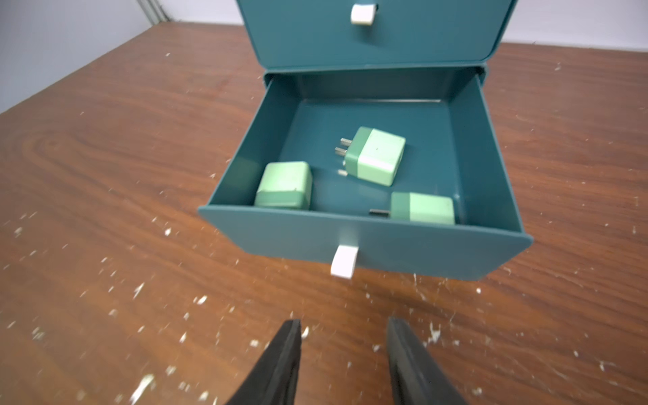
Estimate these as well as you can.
- the mint green plug at (x=372, y=155) camera distance: 199 millimetres.
- gripper opening for the mint green plug at (x=372, y=155): 47 millimetres.
